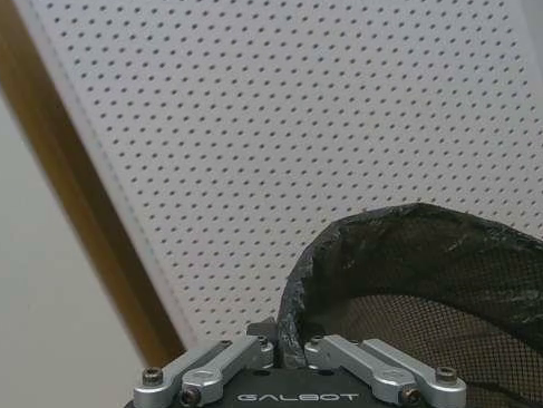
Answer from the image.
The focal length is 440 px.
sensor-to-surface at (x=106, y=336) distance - 0.583 meters
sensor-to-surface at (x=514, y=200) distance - 0.604 meters
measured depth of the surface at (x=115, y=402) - 0.591 meters
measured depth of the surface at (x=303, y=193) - 0.574 meters
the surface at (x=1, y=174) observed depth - 0.550 meters
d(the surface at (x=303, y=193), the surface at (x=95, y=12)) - 0.334 meters
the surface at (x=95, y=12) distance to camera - 0.532 meters
